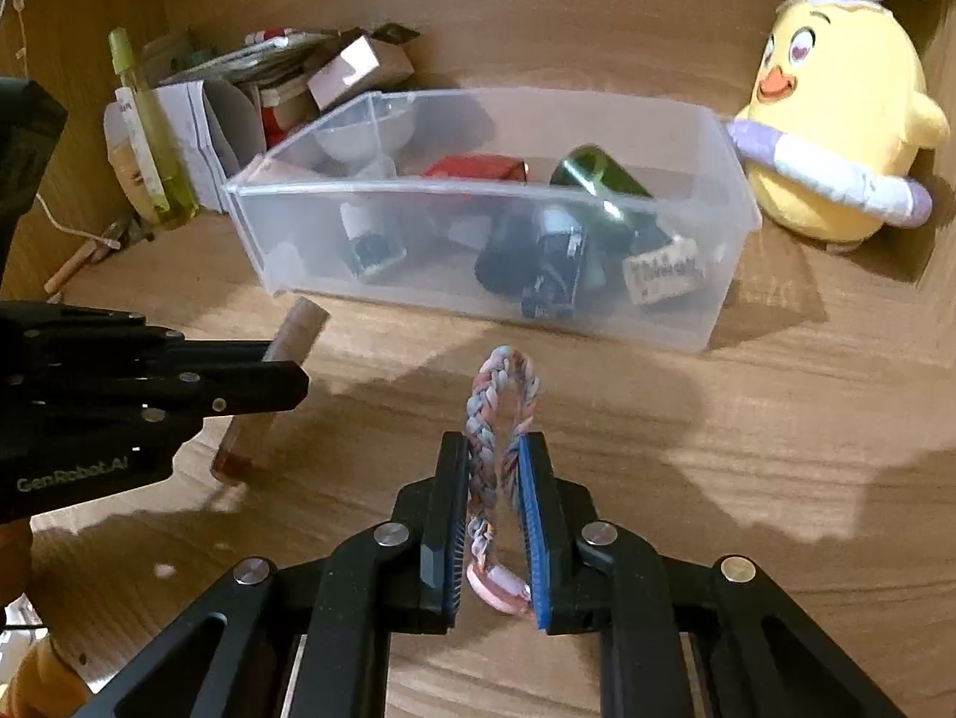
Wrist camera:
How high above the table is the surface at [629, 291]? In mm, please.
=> 31 millimetres
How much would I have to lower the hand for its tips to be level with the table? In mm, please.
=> 34 millimetres
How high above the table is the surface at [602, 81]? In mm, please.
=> 63 millimetres
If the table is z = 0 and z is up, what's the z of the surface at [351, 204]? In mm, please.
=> 64 millimetres
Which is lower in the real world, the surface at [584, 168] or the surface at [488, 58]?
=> the surface at [584, 168]
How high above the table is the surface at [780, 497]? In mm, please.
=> 0 millimetres
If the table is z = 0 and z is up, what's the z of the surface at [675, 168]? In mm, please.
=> 28 millimetres
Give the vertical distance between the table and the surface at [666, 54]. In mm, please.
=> 95 millimetres
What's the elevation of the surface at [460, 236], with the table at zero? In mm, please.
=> 49 millimetres
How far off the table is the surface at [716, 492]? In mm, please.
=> 0 millimetres
